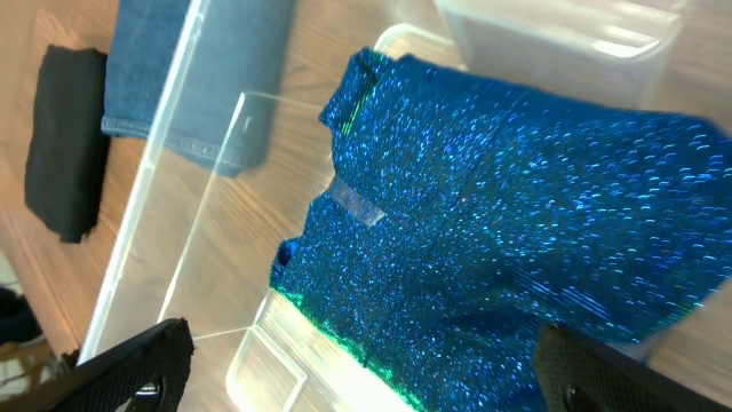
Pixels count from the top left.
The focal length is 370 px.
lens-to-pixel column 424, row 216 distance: 206 mm
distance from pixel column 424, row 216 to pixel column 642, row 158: 101 mm
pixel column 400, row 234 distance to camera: 214 mm
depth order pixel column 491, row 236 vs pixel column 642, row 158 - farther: pixel column 491, row 236
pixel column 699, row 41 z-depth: 189 mm
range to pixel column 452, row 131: 196 mm
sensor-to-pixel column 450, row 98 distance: 197 mm
